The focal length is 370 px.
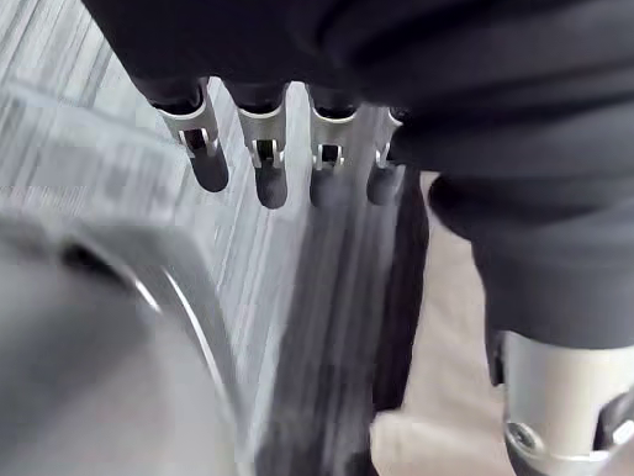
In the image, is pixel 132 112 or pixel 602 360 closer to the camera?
pixel 602 360

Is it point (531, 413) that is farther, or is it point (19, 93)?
point (19, 93)

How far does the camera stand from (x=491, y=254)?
0.07m

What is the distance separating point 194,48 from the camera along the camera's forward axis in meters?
0.09

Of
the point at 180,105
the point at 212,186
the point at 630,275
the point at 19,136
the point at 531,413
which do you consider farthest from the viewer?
the point at 19,136

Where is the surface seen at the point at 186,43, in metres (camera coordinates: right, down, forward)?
(-0.027, -0.041, 0.084)

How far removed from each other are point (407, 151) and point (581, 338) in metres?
0.05

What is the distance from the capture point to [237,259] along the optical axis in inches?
22.34

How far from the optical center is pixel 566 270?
0.06m

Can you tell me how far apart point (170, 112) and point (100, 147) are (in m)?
0.47

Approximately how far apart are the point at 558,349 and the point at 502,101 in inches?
2.00

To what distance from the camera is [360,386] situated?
1.879 feet

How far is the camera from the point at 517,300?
0.07 m

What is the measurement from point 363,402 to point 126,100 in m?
0.57

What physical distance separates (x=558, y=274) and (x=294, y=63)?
2.65 inches

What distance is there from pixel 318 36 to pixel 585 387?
0.09 m

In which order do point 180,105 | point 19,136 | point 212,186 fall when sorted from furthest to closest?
1. point 19,136
2. point 212,186
3. point 180,105

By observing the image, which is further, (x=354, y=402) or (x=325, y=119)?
(x=354, y=402)

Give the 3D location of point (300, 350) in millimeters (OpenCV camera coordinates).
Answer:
(-25, 173, 562)

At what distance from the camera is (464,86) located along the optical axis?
0.05 m

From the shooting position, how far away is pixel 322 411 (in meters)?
0.55

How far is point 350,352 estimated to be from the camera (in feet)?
1.91

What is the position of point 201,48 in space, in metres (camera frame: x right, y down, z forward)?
(-0.025, -0.041, 0.085)
